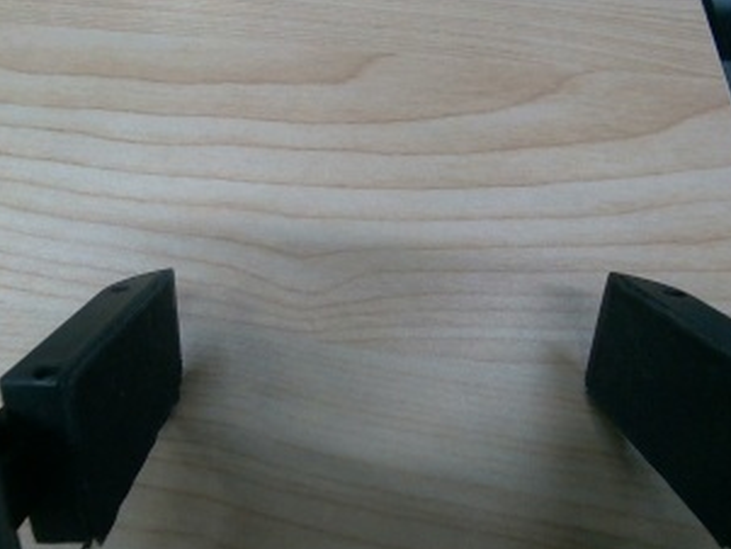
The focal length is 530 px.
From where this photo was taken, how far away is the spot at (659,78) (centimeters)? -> 14.7 centimeters
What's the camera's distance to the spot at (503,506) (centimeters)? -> 9.4 centimeters
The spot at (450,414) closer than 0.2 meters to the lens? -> yep
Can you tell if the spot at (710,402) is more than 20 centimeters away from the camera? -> nope
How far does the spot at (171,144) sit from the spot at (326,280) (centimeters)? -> 5.4 centimeters
